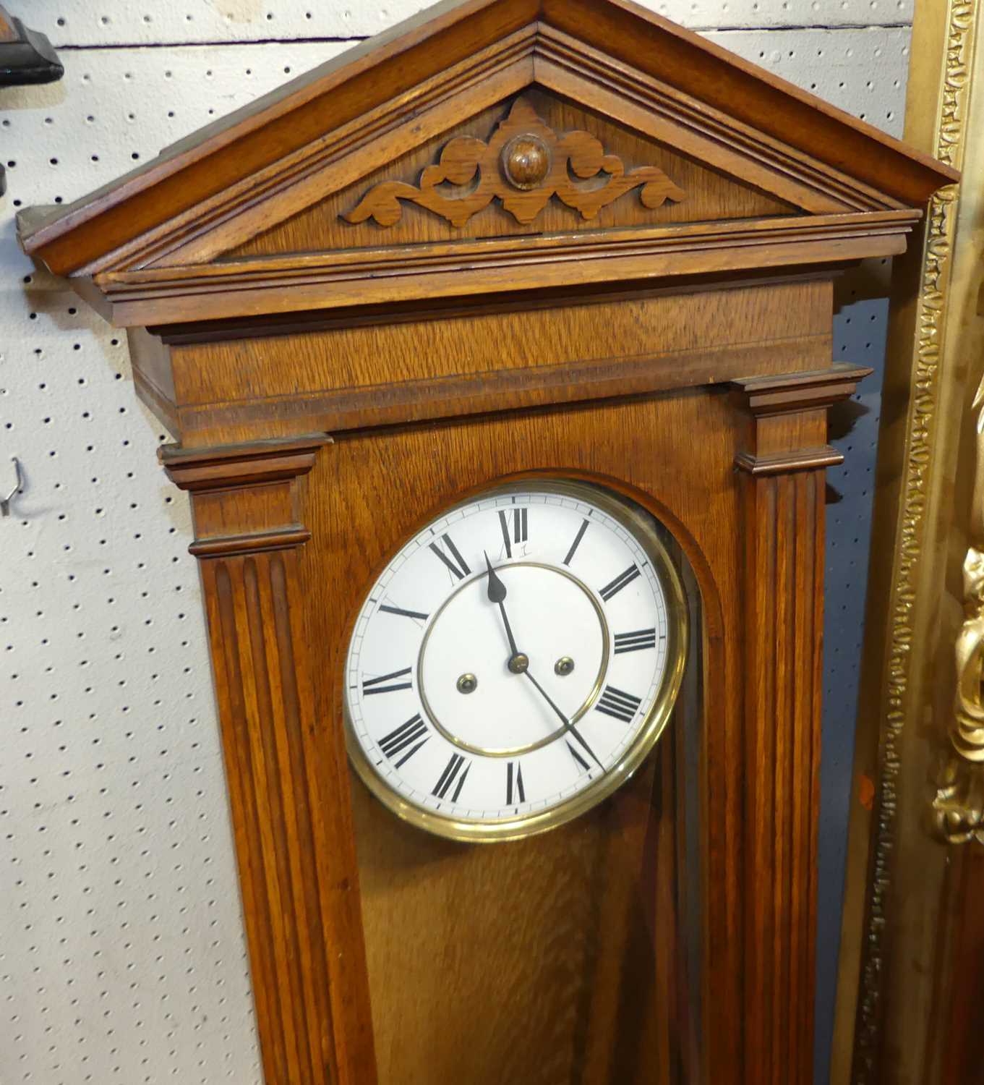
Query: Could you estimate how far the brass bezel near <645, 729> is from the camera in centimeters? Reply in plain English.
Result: Estimated at 84.4 cm.
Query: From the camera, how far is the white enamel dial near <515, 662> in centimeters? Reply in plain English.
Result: 80.6 cm.
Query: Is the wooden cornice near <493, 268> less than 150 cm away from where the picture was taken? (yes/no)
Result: Yes.
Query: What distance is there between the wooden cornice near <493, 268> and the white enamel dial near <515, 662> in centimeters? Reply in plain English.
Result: Straight line: 19.5 cm.
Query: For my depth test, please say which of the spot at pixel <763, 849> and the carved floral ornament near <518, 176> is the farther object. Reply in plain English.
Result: The spot at pixel <763, 849>, by depth.
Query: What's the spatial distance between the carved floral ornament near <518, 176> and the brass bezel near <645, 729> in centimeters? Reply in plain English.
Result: Estimated: 28.7 cm.
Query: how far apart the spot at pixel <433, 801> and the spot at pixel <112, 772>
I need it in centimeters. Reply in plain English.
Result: Straight line: 23.1 cm.
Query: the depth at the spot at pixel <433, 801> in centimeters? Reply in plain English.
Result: The depth is 81.1 cm.
